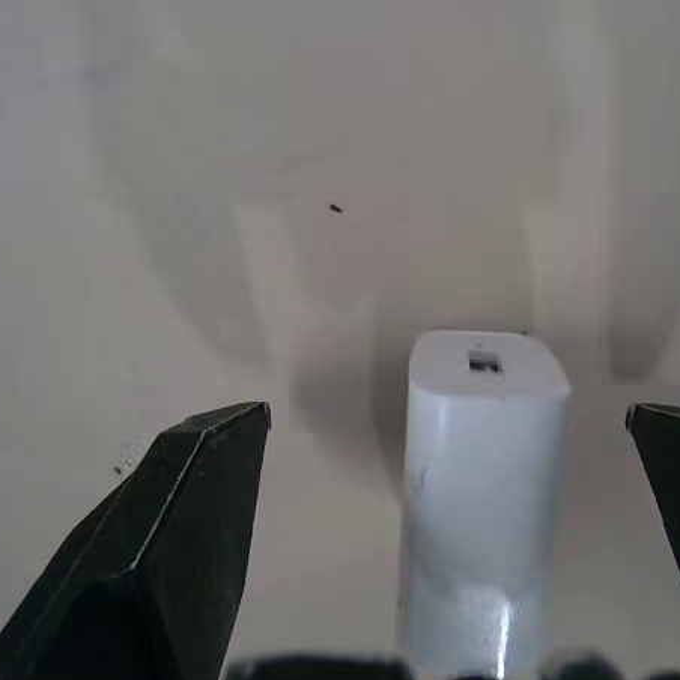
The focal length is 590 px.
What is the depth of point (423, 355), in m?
0.10
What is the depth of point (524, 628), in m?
0.09
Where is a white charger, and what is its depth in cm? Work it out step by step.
Location: (483, 482)
Opposite edges: (402, 501), (552, 509)
Apparent span = sqrt((552 - 402)**2 + (509 - 501)**2) = 150 px
Real span ~ 2.3 cm
Distance = focal length * real span / apparent span = 590 * 2.3 / 150 = 9.0 cm
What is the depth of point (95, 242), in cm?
11.2
